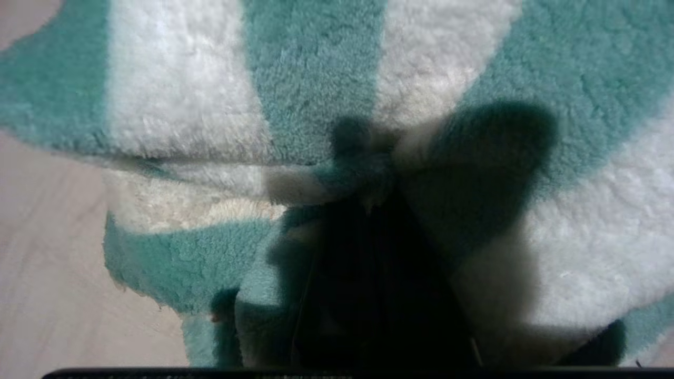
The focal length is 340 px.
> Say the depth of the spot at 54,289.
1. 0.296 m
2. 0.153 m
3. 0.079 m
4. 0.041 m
2.
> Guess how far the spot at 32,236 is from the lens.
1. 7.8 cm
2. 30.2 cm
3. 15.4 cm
3.
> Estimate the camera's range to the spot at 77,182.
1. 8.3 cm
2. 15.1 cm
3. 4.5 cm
2.
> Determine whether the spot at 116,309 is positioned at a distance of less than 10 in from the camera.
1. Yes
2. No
1.
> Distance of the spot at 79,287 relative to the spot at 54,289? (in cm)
1.3 cm
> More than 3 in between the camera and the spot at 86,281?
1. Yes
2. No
1.
